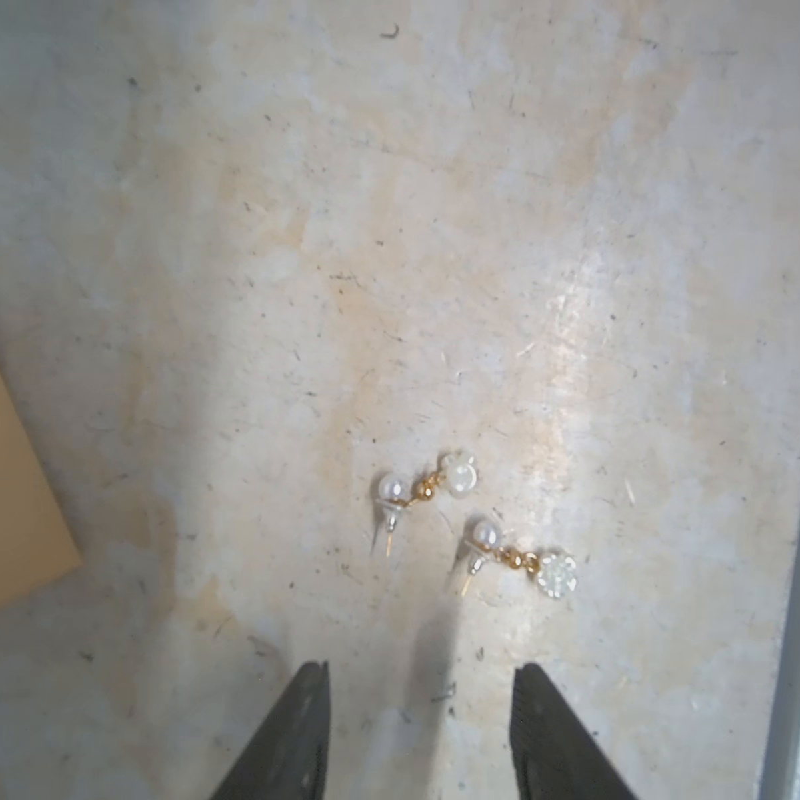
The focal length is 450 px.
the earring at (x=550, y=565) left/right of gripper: right
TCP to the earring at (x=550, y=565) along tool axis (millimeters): 27
